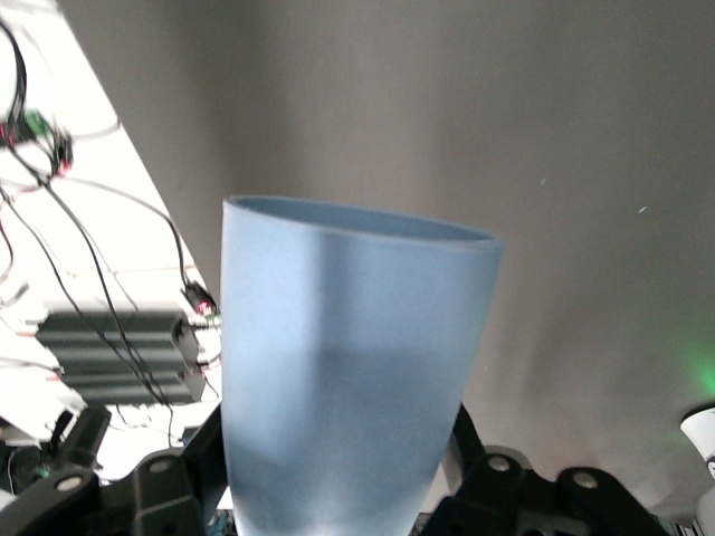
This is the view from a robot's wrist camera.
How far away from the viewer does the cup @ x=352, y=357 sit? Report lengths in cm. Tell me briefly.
I'd estimate 10 centimeters.
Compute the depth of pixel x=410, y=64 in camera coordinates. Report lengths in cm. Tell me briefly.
That's 44 centimeters.
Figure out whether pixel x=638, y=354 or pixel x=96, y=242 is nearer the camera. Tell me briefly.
Pixel x=96, y=242 is the nearer one.
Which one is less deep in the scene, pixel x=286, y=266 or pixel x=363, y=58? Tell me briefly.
The closer one is pixel x=286, y=266.
